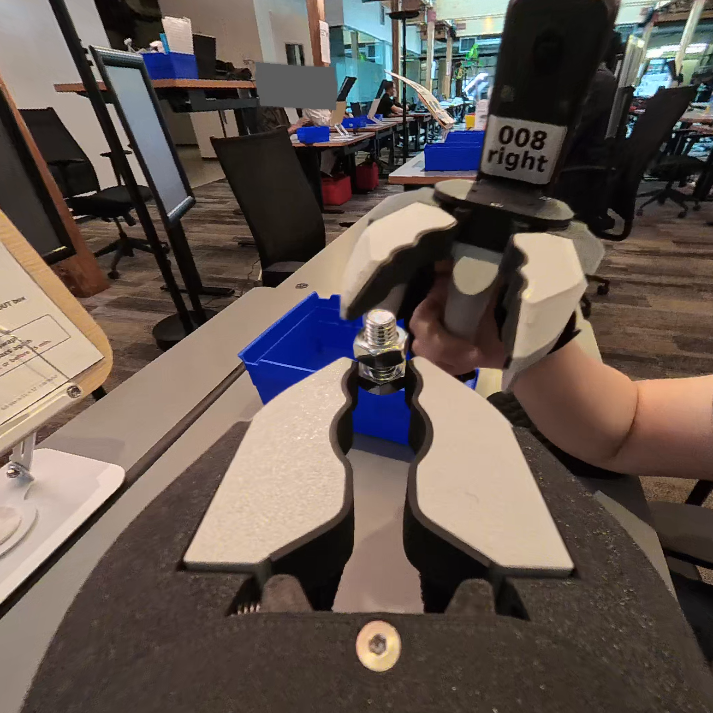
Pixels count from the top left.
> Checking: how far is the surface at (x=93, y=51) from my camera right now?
0.737 m
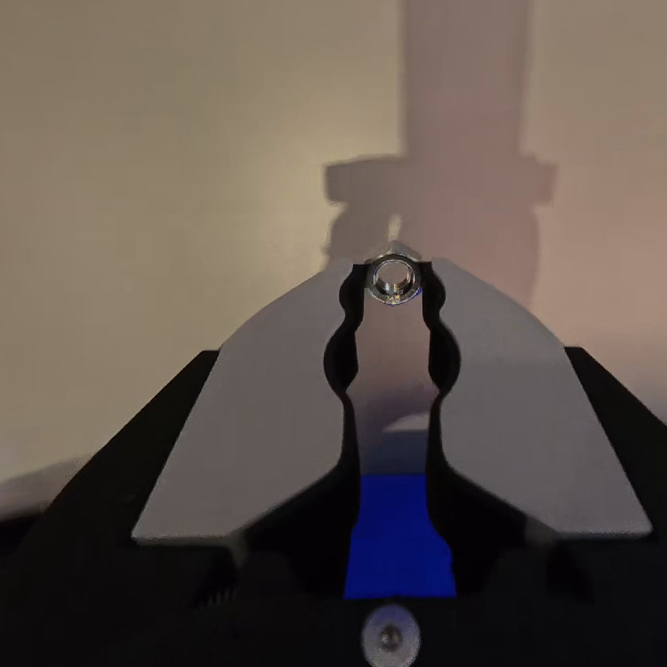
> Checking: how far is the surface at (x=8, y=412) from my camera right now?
0.288 m
